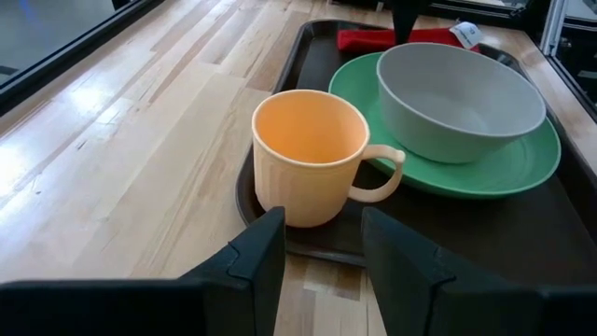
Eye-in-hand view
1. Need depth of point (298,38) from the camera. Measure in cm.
47.1 centimeters
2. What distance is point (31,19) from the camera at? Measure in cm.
229.2 centimeters
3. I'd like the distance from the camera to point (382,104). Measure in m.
0.317 meters
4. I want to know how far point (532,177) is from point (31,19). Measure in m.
3.254 meters
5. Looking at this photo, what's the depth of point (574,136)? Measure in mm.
396 millimeters
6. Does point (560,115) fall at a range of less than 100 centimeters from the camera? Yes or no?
yes
